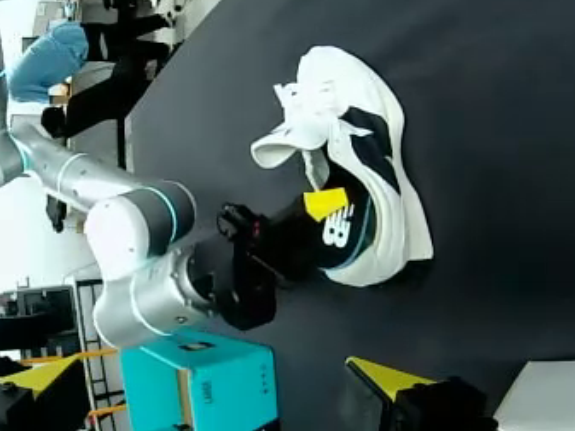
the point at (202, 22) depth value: 71.0 cm
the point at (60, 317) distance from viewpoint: 216.0 cm
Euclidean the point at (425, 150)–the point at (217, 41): 49.9 cm
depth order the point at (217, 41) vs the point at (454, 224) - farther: the point at (217, 41)
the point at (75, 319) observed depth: 230.9 cm
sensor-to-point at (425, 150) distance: 36.9 cm
